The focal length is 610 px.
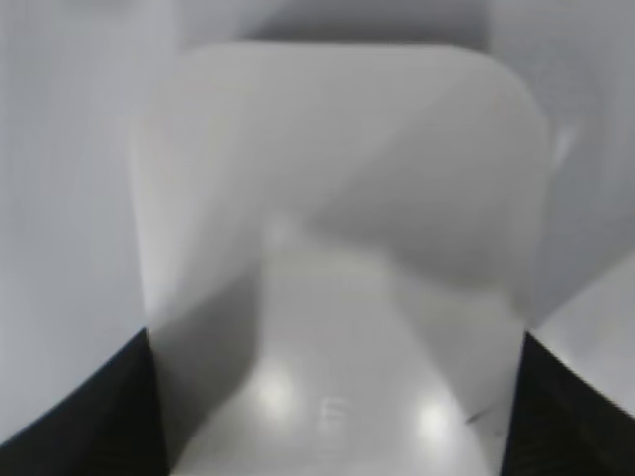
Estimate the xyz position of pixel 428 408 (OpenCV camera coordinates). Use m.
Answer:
(0.018, 0.028, 0.101)

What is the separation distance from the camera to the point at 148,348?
106mm

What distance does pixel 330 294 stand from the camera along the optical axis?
94mm

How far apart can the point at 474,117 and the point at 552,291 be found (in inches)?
2.15

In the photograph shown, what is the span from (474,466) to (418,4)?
7.9cm

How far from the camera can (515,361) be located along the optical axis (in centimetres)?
10.0

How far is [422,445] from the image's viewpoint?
0.103m

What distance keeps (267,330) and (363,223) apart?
2.3cm

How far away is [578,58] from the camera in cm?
10.3

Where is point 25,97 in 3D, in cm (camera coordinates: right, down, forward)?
(-5.5, -2.7, 11.8)

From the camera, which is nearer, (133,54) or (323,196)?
(323,196)

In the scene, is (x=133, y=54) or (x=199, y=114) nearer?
(x=199, y=114)

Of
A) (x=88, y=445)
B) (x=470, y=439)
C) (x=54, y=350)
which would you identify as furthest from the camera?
(x=54, y=350)

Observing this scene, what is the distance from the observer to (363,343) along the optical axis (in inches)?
3.81

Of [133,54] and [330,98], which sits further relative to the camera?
[133,54]

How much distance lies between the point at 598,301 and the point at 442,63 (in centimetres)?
6.8

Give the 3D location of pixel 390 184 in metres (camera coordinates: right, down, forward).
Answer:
(0.010, -0.008, 0.088)

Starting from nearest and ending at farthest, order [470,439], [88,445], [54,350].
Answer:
[88,445] < [470,439] < [54,350]

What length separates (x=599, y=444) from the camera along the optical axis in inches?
3.06

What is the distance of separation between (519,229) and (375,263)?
2.2 centimetres

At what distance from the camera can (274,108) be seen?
0.086 meters

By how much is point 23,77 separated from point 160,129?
1.75 inches

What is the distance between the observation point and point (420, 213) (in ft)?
0.294
